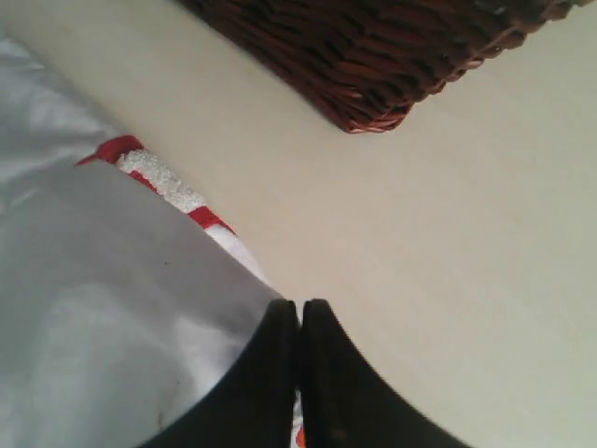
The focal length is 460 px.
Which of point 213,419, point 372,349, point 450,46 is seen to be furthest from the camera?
point 372,349

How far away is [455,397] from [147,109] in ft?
0.84

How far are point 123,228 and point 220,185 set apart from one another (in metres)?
0.06

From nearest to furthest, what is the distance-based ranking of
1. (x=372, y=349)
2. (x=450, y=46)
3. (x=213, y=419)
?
1. (x=213, y=419)
2. (x=450, y=46)
3. (x=372, y=349)

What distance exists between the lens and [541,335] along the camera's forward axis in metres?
0.30

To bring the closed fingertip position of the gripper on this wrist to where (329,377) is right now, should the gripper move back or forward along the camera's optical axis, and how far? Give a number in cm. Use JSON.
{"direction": "back", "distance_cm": 4.0}

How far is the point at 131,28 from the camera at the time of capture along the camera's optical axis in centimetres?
28.1

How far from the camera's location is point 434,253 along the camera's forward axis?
29.9 centimetres

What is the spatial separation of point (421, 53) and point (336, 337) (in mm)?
152

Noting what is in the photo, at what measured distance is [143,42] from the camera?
0.28 metres

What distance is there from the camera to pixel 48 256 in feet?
0.77

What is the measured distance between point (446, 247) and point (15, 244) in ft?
0.82

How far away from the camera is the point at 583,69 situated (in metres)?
0.35

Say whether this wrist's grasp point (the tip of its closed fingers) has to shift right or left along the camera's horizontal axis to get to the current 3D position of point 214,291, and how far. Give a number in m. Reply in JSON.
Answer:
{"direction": "left", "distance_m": 0.044}

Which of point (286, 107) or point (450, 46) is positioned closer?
point (450, 46)

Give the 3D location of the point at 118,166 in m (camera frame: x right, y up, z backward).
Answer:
(-0.094, 0.021, -0.243)

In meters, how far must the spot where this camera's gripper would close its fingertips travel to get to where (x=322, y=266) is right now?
0.16

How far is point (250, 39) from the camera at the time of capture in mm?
269

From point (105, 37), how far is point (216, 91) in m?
0.07

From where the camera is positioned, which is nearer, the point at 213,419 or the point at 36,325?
the point at 213,419

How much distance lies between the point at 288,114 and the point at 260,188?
0.170ft

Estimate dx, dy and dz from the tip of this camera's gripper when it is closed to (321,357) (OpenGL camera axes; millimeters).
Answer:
(5, 3, 33)

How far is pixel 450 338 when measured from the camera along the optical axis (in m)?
0.29

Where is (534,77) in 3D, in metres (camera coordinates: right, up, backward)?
(0.173, 0.094, -0.339)

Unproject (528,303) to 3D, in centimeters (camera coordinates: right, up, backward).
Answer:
(15.3, -6.5, -30.7)

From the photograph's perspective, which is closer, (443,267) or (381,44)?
(381,44)

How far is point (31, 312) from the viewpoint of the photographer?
228 mm
